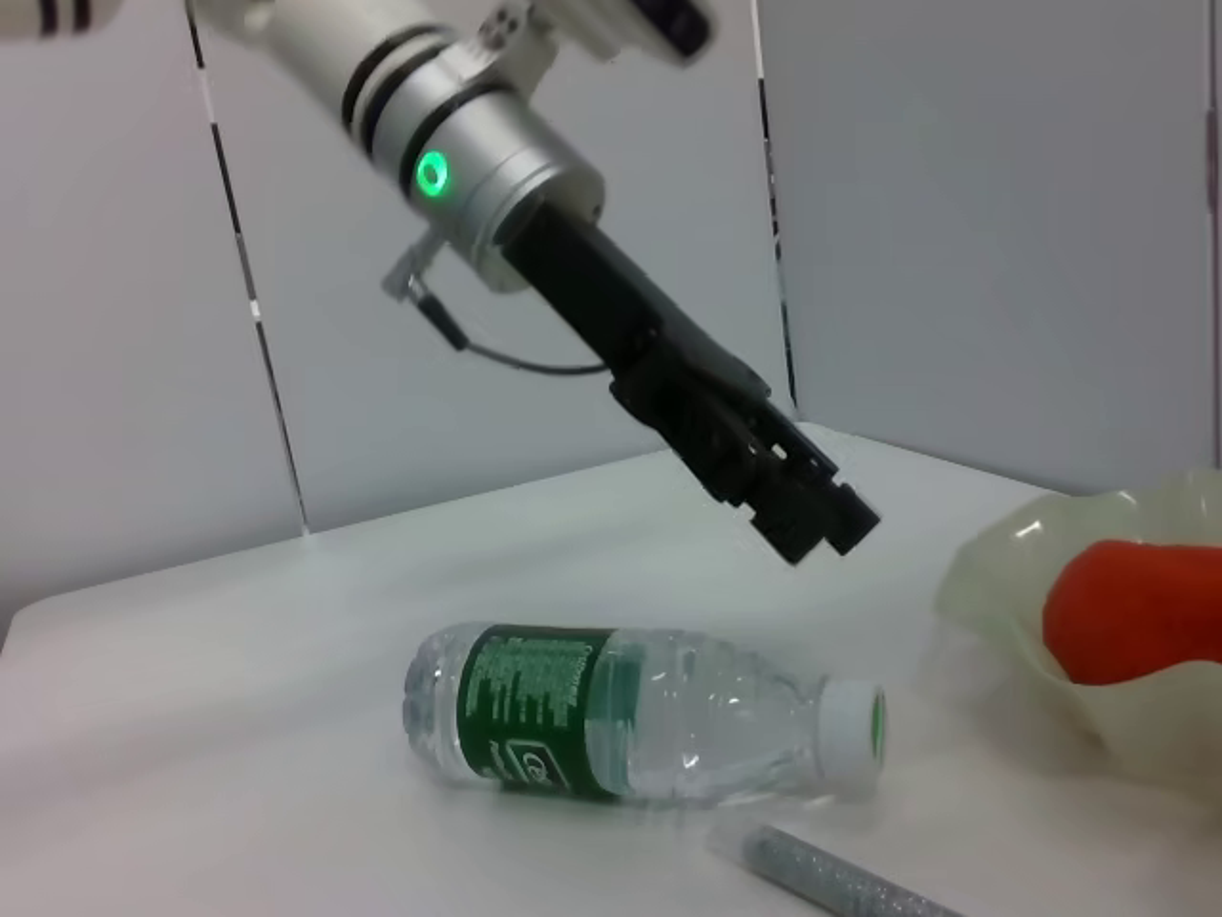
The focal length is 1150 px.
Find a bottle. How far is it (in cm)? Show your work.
Location: (604, 715)
Edge pixels: (403, 705), (884, 723)
Apparent size = √((884 − 403)² + (723 − 705)²) = 481 px
Actual size ≈ 18.0 cm
Depth = focal length × actual size ÷ apparent size = 1150 × 18.0 ÷ 481 = 43.0 cm
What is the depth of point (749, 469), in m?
0.401
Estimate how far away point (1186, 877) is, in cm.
34.2
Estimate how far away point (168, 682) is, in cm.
59.8
